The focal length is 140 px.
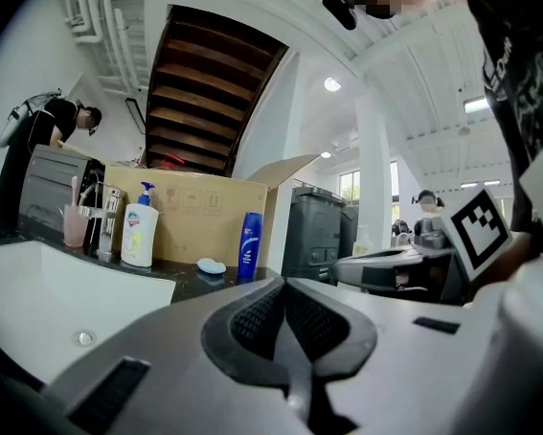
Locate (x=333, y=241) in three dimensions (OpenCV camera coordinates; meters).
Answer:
(0.512, 0.208, 1.128)

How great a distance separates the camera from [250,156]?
1.575 m

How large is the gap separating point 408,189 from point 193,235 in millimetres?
5471

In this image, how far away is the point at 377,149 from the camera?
1.055 meters

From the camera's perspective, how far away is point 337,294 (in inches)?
2.97

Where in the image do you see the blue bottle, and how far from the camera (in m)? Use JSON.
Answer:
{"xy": [251, 246], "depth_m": 0.404}

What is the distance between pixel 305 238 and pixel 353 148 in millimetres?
2848

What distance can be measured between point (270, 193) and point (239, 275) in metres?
0.582

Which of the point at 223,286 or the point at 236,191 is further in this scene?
the point at 236,191

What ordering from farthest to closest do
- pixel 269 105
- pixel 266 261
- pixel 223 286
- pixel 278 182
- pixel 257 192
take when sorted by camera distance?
pixel 269 105 > pixel 266 261 > pixel 278 182 > pixel 257 192 > pixel 223 286

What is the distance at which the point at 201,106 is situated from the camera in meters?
1.407

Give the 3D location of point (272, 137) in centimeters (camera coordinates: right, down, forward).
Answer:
(0.0, -63.4, 104.8)

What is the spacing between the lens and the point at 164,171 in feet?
1.144

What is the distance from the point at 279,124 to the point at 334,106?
5.032 feet

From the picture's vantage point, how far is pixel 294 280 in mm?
105

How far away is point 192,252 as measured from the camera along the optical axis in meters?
0.413

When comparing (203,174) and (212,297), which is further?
(203,174)

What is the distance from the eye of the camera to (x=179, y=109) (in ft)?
4.827
